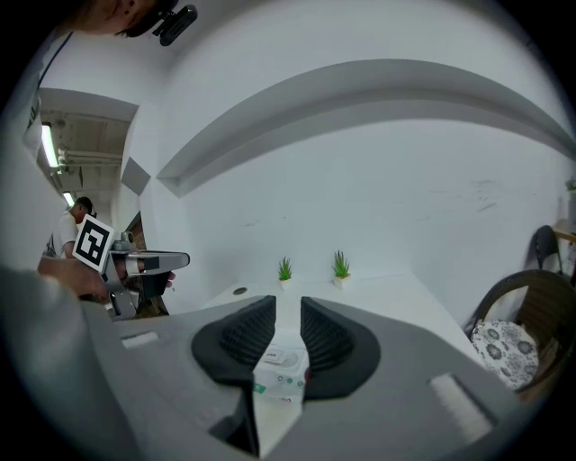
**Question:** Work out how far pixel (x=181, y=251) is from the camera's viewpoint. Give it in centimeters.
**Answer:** About 78.4 centimetres

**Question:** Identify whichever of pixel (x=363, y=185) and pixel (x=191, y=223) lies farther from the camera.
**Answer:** Pixel (x=191, y=223)

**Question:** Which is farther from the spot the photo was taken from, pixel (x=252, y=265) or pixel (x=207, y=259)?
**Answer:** Pixel (x=207, y=259)

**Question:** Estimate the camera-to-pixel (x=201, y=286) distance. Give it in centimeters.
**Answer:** About 85.3 centimetres

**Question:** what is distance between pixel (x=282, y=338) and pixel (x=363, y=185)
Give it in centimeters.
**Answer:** About 51.6 centimetres

